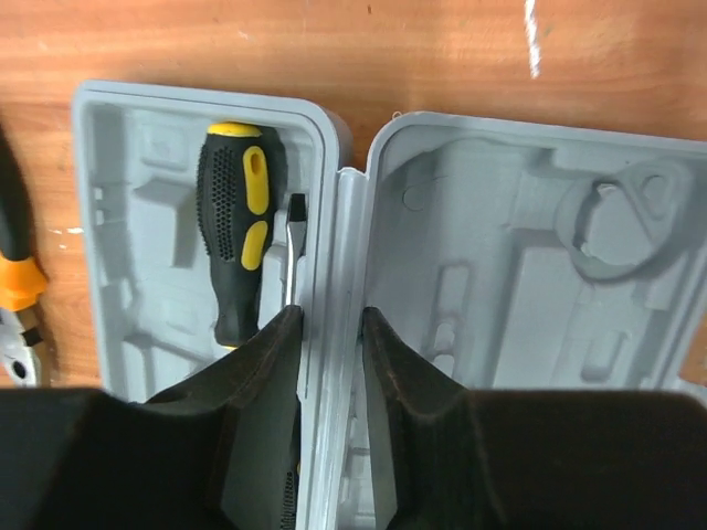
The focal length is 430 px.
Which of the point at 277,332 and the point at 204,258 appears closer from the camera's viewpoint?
the point at 277,332

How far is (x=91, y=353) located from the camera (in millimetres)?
236

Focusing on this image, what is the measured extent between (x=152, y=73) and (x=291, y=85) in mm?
61

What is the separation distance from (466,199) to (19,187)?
0.208 meters

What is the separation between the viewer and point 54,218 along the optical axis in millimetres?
213

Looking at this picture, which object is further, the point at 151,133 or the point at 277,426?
the point at 151,133

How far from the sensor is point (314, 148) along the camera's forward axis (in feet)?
0.441

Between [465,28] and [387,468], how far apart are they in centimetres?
14.9

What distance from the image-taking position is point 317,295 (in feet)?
0.475

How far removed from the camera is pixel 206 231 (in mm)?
158

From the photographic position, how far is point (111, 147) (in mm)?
180

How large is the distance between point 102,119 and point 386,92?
11.6 centimetres

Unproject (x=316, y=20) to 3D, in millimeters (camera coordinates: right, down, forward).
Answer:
(-13, -91, 161)

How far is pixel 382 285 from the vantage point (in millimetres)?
177

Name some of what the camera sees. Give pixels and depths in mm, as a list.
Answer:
- light-grey case [497, 243]: 165 mm
- black-and-yellow screwdriver [238, 243]: 158 mm

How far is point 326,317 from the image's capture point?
0.147 meters

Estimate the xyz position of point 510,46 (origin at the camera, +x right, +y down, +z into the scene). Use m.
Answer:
(0.057, -0.077, 0.151)

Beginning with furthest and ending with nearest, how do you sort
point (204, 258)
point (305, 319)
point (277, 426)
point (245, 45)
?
point (204, 258) → point (245, 45) → point (305, 319) → point (277, 426)
